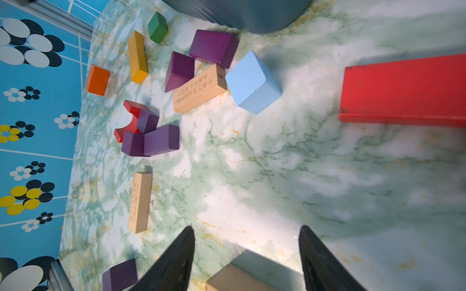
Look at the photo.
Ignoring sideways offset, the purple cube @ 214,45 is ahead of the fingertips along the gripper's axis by 13.0 centimetres.
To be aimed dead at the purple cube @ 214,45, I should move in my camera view up.
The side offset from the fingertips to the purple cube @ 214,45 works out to 3.0 centimetres left.
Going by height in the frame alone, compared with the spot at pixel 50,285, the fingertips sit higher.
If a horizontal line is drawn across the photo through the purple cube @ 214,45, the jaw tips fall below it.
